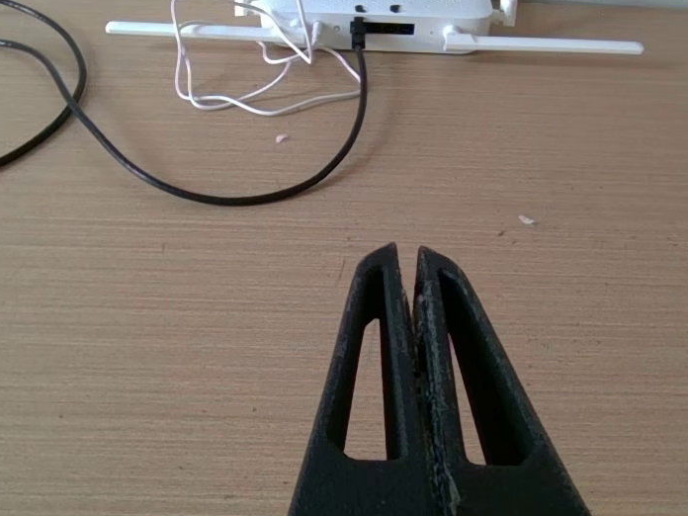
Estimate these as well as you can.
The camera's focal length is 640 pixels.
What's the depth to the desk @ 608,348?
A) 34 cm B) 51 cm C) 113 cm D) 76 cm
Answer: A)
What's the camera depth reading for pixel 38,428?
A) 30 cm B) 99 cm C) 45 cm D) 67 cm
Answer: A)
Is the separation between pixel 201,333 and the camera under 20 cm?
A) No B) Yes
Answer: A)
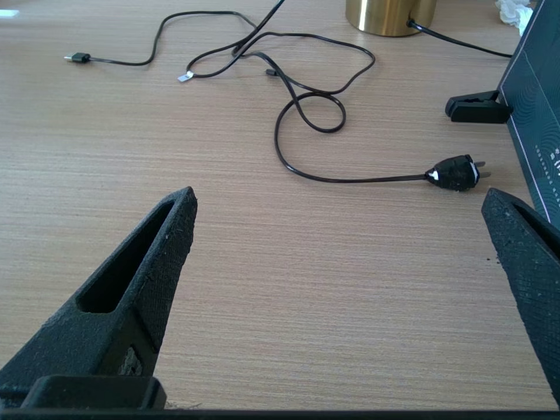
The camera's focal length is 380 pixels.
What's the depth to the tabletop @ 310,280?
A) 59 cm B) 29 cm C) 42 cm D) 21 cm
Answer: B)
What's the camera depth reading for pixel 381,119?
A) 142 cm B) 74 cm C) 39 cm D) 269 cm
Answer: C)
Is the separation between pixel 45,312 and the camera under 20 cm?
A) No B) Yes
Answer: A)
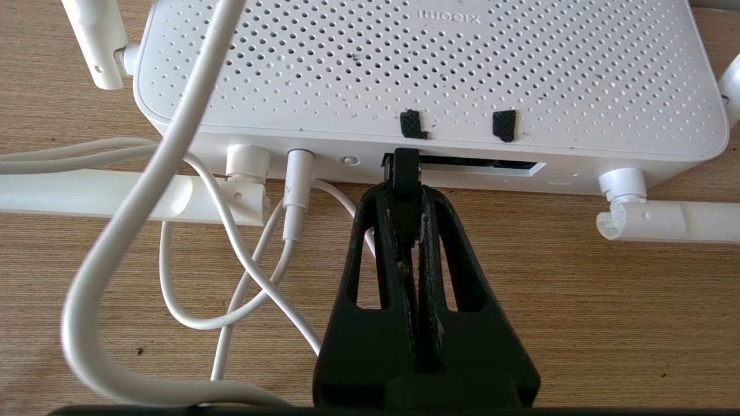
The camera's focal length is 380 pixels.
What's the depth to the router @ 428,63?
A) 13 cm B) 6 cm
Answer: A)
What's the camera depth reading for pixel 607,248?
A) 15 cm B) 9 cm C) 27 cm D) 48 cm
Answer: A)
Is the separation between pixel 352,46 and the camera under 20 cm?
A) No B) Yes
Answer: B)
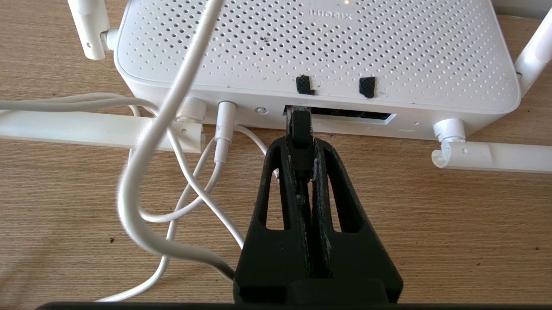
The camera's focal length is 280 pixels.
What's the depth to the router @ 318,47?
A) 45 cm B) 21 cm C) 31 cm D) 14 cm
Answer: D)
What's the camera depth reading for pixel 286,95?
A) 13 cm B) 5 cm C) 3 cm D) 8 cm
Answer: A)
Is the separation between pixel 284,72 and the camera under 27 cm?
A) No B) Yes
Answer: B)
